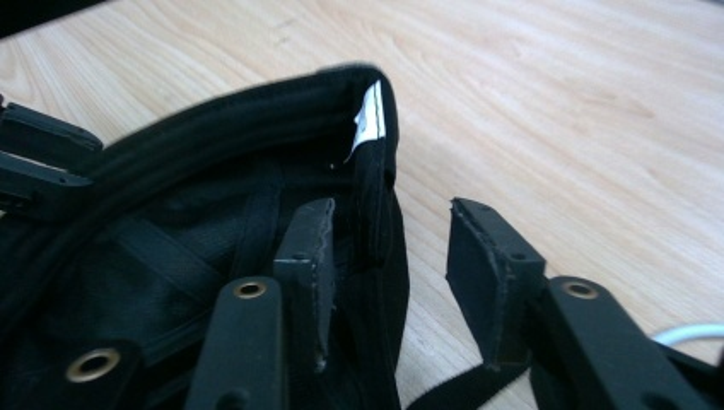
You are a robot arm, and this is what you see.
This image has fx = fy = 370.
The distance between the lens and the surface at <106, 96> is 26.1 cm.
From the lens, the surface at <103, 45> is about 29.9 cm away.
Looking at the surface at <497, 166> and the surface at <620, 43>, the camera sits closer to the surface at <497, 166>.
